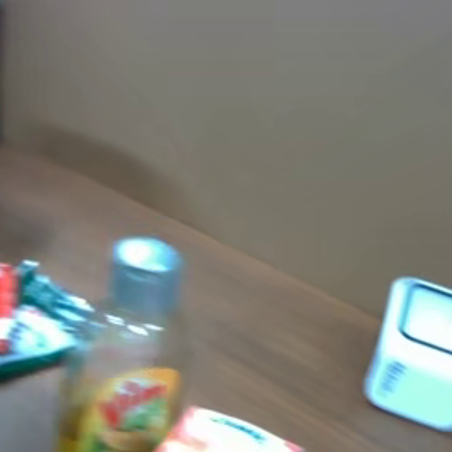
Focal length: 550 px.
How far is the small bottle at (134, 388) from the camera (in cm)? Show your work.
True size ≈ 5.8 cm
Edges: (64, 381), (182, 394)
Size in pixels = √((182 − 64)² + (394 − 381)²) = 119 px
Distance = focal length × true size / size in pixels = 550 × 5.8 / 119 = 26.8 cm
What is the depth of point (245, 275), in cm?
67.8
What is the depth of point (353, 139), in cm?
63.1
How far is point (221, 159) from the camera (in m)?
0.737
